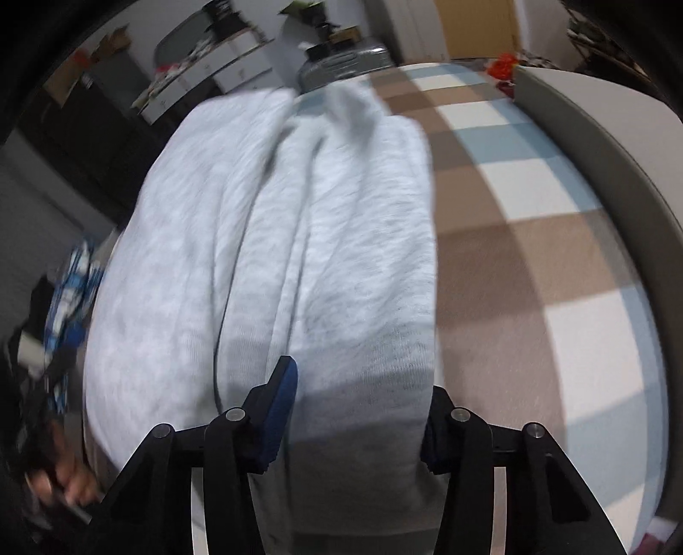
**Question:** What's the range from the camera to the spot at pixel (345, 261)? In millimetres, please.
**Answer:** 139 millimetres

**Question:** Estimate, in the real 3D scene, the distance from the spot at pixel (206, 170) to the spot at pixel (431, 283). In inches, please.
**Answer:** 7.1 inches

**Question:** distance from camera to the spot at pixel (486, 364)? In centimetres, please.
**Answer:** 12.7 centimetres

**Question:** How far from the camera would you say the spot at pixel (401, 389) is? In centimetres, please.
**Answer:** 9.6 centimetres

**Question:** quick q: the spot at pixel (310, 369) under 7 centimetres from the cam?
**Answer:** Nope

